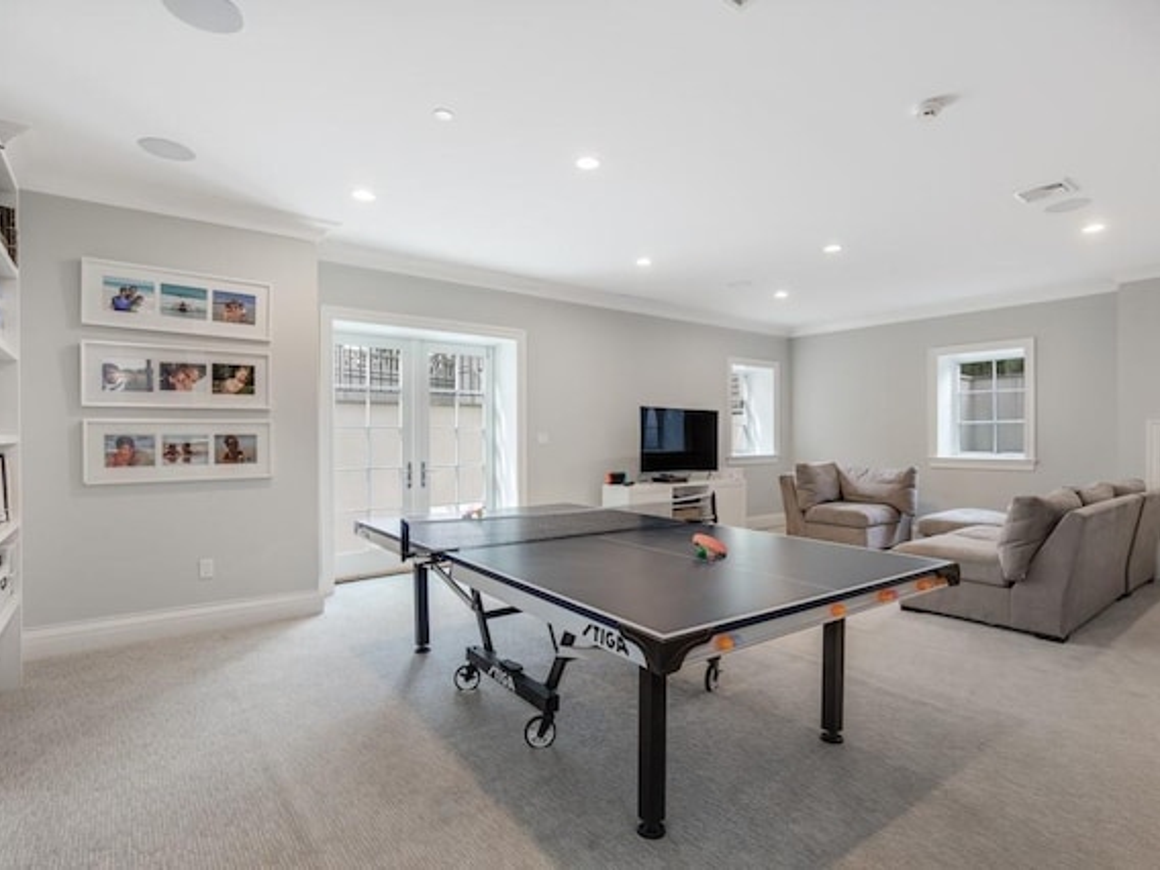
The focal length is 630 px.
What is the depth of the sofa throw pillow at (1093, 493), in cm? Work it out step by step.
Edge pixels: (1079, 496), (1114, 488)
Actual size ≈ 23.9 cm
Apparent size = sqrt((1114 - 1079)^2 + (496 - 488)^2) = 36 px
Distance = focal length * actual size / apparent size = 630 * 23.9 / 36 = 418.2 cm
